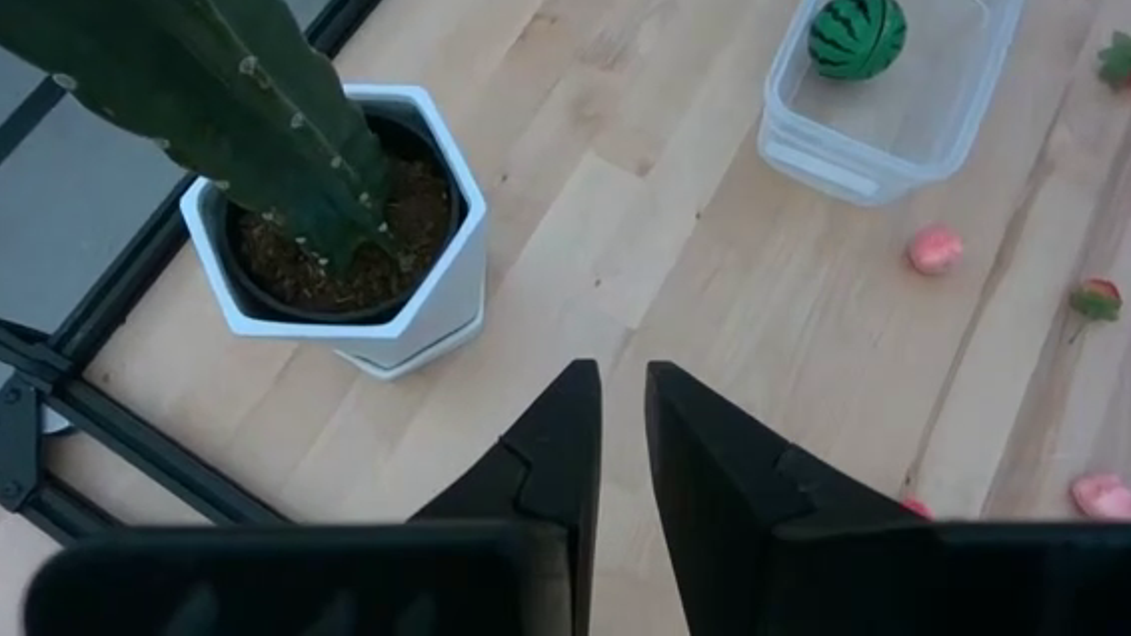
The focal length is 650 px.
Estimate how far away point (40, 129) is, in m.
1.43
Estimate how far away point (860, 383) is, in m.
0.41
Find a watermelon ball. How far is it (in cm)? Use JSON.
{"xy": [858, 25], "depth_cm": 44.0}
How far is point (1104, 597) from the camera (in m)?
0.04
